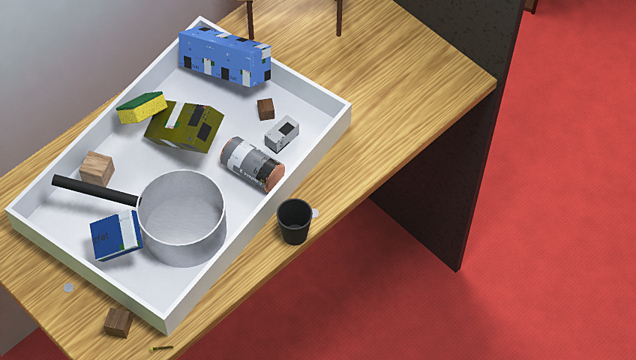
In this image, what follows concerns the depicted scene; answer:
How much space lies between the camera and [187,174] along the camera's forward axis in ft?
7.288

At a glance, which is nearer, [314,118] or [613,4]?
[314,118]

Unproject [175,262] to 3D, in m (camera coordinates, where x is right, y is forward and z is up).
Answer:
(-0.275, 2.185, -0.158)

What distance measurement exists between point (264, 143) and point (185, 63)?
0.819 feet

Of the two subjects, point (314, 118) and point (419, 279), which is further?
point (419, 279)

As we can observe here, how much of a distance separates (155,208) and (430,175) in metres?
0.928

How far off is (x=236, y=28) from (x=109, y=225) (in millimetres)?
612

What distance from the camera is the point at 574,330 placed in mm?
3117

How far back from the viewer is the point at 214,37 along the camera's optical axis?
2.375 metres

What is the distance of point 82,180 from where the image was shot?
90.40 inches

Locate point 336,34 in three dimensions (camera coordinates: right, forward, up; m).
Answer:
(0.041, 2.518, 0.322)

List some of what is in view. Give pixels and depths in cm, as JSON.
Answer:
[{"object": "cup", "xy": [294, 220], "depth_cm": 224.8}, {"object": "box", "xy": [281, 134], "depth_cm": 232.6}]

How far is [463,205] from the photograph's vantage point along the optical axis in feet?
9.599

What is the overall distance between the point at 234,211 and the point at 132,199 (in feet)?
0.704

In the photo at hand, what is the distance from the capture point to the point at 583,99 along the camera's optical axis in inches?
139.17

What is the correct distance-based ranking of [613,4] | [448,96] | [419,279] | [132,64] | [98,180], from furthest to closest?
1. [613,4]
2. [419,279]
3. [132,64]
4. [448,96]
5. [98,180]

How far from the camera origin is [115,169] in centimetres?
232.4

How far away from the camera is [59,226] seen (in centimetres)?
225.1
